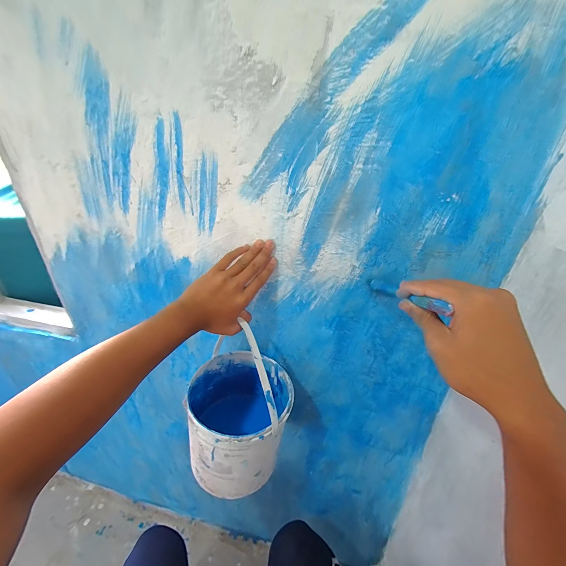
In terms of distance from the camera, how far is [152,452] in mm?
829

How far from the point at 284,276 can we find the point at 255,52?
1.016ft

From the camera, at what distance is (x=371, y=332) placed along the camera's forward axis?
18.55 inches

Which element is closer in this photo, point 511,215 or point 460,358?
point 460,358

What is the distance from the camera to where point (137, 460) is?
85.8 centimetres

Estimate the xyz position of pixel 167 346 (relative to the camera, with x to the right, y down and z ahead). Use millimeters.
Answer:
(-157, 86, 364)

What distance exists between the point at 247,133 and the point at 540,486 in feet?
1.58

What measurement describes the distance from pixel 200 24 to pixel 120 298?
499 millimetres

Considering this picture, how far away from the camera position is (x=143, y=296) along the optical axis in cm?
55.8

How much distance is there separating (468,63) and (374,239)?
21.5cm

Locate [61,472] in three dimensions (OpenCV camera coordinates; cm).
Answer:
(-89.5, 76.5, 108.0)

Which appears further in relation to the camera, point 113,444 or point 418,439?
point 113,444

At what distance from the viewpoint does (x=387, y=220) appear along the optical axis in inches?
15.18

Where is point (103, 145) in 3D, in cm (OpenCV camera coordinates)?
(-29.3, -22.5, 43.5)

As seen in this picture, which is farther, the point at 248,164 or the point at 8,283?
the point at 8,283

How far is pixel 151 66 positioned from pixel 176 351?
1.711 ft

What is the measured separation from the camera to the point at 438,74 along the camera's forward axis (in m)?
0.30

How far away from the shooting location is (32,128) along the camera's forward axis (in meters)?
0.45

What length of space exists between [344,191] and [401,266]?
14.5cm

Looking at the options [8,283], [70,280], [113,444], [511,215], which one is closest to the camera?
[511,215]

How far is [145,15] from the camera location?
342 mm

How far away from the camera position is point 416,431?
1.794 ft

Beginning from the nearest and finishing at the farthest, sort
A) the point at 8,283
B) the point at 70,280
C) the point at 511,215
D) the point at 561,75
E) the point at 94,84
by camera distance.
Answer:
the point at 561,75
the point at 511,215
the point at 94,84
the point at 70,280
the point at 8,283
